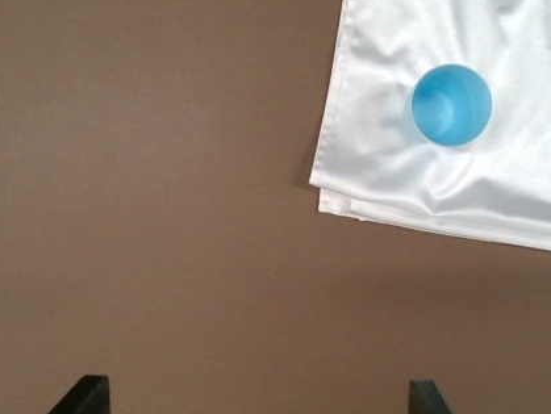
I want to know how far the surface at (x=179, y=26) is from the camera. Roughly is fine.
22in
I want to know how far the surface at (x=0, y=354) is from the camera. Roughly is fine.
23in
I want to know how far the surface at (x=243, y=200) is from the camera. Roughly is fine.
22in
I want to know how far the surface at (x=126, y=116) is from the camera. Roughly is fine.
22in
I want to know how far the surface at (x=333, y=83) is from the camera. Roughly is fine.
21in
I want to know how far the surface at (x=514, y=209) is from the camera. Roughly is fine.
21in
